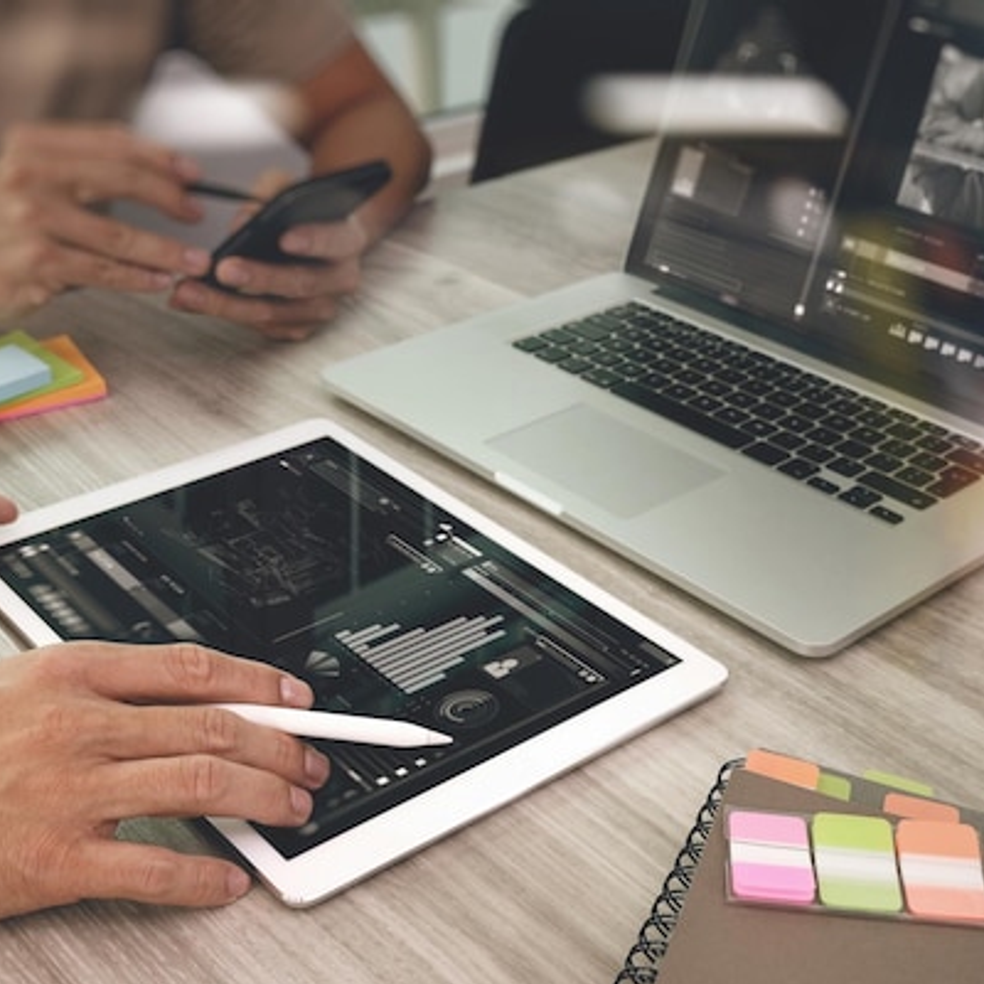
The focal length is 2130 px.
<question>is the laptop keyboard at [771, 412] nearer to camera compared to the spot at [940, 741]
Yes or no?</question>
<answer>No.</answer>
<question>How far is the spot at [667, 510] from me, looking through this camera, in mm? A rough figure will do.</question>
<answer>Approximately 990 mm.</answer>
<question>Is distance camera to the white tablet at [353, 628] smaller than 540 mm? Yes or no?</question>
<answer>No.</answer>
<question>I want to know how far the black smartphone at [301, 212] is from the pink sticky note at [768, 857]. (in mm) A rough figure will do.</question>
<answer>Approximately 538 mm.</answer>
